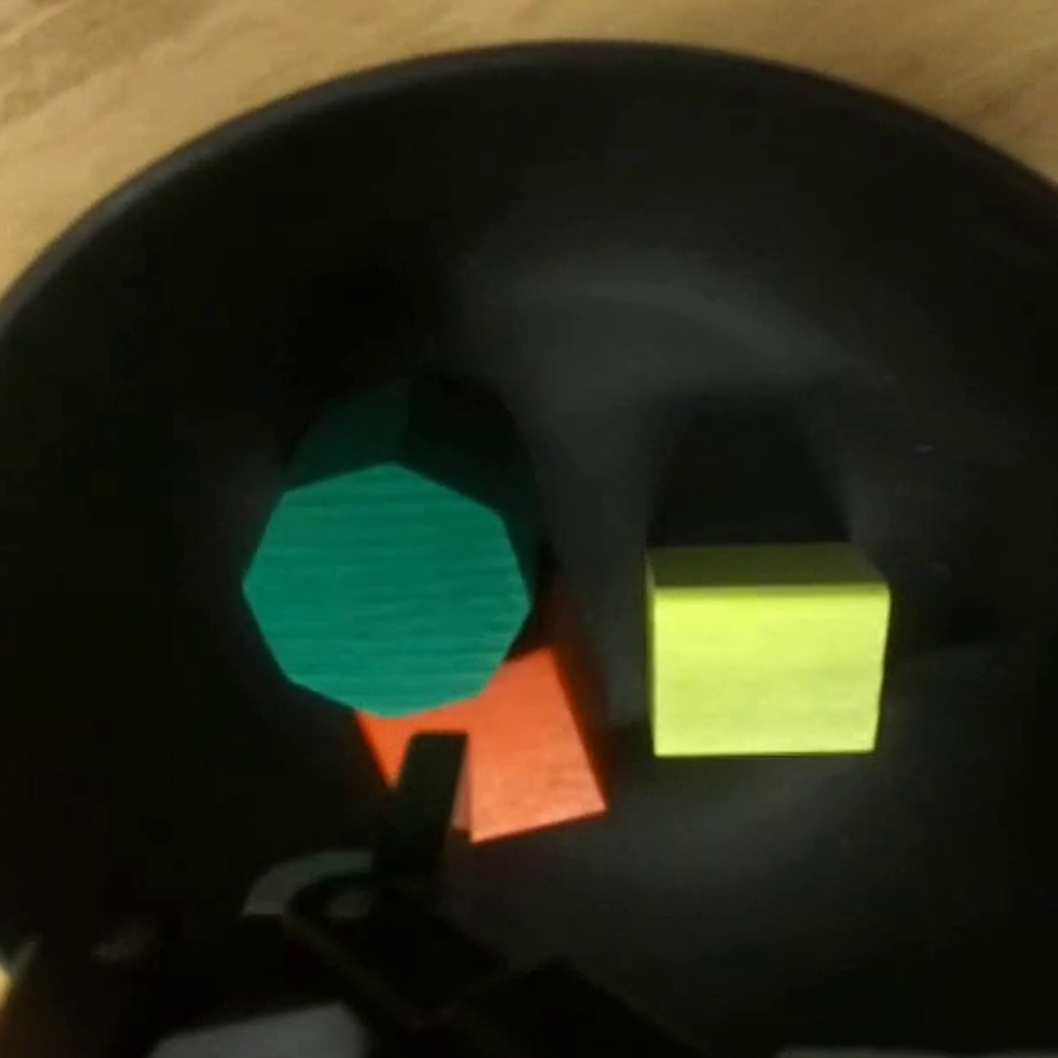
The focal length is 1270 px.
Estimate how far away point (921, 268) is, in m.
0.168
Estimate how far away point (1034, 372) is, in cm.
17.2
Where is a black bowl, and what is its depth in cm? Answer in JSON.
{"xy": [978, 363], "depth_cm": 17.8}
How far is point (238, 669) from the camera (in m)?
0.205
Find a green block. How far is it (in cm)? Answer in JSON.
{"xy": [388, 589], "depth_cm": 17.3}
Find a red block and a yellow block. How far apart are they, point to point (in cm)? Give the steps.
Red block: at (541, 761), depth ≈ 19.8 cm
Yellow block: at (767, 673), depth ≈ 19.2 cm
Gap in the image plane ≈ 3.7 cm
Depth gap = 19.8 - 19.2 = 0.6 cm
Distance = sqrt(gap in the image plane^2 + depth gap^2) = sqrt(3.7^2 + 0.6^2) = 3.7 cm
